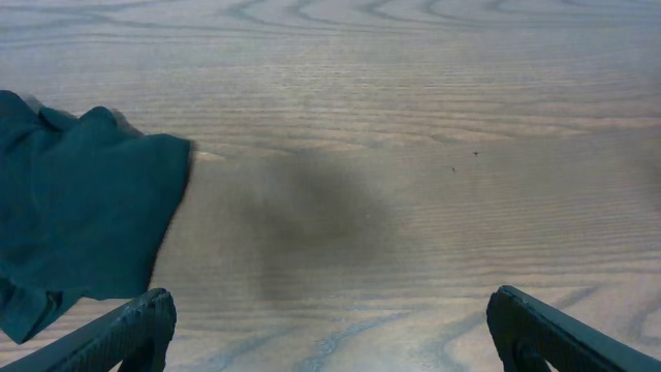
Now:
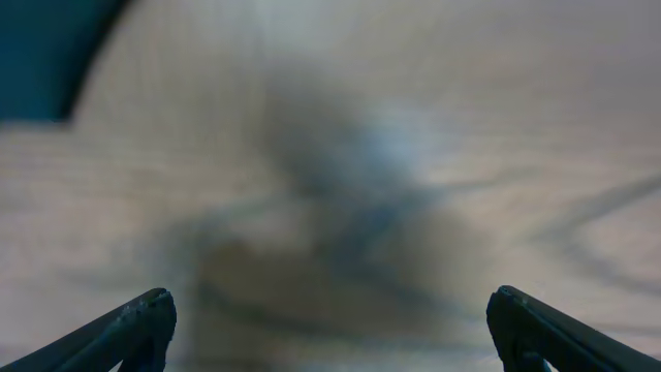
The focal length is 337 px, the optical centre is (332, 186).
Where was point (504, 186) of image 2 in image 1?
[402, 322]
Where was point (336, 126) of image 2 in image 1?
[305, 289]
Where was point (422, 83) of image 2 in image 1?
[355, 256]
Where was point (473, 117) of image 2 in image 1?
[385, 278]
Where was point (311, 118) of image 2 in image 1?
[290, 285]
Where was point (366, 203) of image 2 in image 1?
[322, 338]
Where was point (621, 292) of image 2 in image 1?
out of view
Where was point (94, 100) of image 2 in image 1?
[162, 279]
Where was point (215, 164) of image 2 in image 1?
[235, 319]
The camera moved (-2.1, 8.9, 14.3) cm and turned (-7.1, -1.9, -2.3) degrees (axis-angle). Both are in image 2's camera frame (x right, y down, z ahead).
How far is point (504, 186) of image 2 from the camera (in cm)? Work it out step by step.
In image 1: (402, 322)
Lens distortion: small
Corrected for the turn = (402, 322) rotated by (7.1, 1.9, 2.3) degrees = (406, 279)
Disparity in x = 406 - 504 = -98 px
Pixels from centre = 406 - 332 = 74 px
Depth = (focal length · move right - pixels from centre · move ahead) / disparity = (337 · (-2.1) - 74 · 14.3) / (-98) = (-707.7 - 1058.2) / (-98) = -1765.9 / (-98) = 18.0 cm
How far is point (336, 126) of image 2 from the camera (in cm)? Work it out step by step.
In image 1: (305, 289)
Lens distortion: small
Corrected for the turn = (305, 289) rotated by (7.1, 1.9, 2.3) degrees = (314, 244)
Disparity in y = 244 - 126 = 118 px
Pixels from centre = 244 - 186 = 58 px
Depth = (focal length · move down - pixels from centre · move ahead) / disparity = (337 · 8.9 - 58 · 14.3) / 118 = (2999.3 - 829.4) / 118 = 2169.9 / 118 = 18.4 cm
